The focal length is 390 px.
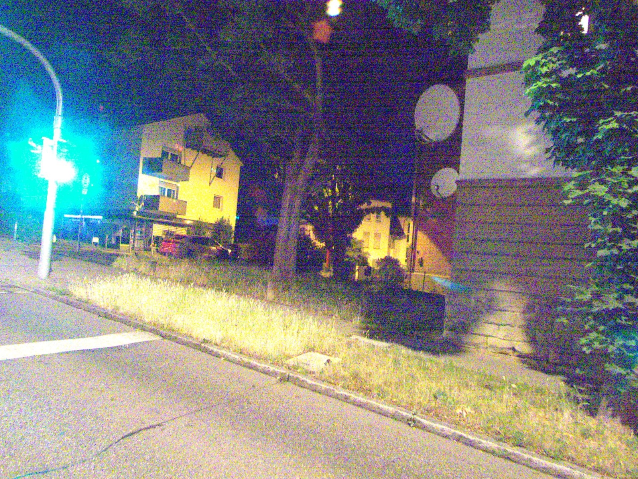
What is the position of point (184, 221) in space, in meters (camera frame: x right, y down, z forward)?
(-11.37, -1.45, 33.20)

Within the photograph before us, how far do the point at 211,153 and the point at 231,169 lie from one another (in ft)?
12.9

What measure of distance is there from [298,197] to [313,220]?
10.2 metres

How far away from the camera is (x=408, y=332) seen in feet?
25.9

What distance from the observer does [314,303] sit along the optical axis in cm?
984

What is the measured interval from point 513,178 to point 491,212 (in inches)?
26.1

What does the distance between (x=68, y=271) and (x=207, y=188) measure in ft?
81.7

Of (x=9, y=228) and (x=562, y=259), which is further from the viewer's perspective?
(x=9, y=228)

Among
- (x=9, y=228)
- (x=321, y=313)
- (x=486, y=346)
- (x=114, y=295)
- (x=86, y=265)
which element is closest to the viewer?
(x=486, y=346)

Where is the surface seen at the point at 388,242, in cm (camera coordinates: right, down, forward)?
(748, 30, 4283)

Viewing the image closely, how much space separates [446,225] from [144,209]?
21843 millimetres

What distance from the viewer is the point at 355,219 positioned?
2164 centimetres

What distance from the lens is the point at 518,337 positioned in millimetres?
6653

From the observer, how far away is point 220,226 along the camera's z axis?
32.4 m

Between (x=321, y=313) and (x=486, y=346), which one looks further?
(x=321, y=313)

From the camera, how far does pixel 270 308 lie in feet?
28.5

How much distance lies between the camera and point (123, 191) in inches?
1179

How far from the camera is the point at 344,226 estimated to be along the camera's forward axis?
72.2 ft

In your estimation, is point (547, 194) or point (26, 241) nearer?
point (547, 194)

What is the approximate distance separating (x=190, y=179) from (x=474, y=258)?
29.9 meters

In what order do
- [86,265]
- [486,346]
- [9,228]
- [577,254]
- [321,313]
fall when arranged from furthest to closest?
[9,228], [86,265], [321,313], [486,346], [577,254]

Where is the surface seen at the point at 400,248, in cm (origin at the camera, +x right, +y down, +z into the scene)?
(907, 103, 4421)

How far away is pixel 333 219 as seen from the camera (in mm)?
23430
